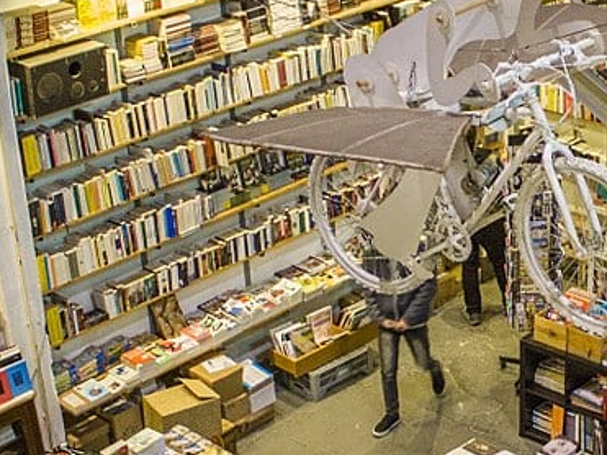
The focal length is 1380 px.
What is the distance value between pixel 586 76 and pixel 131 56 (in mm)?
3030

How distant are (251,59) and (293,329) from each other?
6.33ft

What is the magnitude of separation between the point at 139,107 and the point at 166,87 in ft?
1.38

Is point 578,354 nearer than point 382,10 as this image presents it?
Yes

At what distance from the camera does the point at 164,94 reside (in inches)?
367

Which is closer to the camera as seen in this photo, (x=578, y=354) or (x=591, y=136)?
(x=578, y=354)

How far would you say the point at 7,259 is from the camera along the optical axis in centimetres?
862

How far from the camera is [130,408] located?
9.18m

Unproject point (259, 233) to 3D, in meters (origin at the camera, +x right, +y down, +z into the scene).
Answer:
(-0.31, 0.04, 10.07)

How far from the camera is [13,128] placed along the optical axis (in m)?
8.39

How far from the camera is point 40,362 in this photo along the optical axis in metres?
8.84

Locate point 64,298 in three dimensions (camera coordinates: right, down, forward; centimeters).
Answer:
(-152, 46, 918)

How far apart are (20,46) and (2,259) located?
50.5 inches

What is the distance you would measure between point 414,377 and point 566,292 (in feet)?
5.72

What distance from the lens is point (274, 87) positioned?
9.80 metres

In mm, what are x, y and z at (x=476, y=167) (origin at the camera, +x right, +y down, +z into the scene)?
(662, -229, 5239)

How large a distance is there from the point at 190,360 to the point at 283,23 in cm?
243

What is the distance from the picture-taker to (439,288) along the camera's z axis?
35.0 ft

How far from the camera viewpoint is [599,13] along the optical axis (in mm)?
5056

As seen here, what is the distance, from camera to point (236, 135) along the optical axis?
467cm
